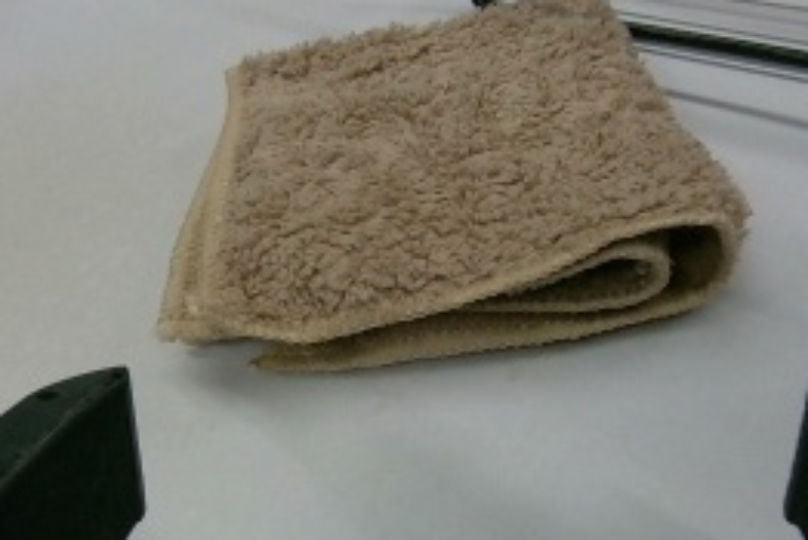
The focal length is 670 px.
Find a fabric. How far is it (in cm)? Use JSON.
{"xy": [467, 199], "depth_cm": 16.5}
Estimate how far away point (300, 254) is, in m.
0.163
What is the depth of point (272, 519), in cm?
14.5
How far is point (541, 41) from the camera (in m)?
0.203
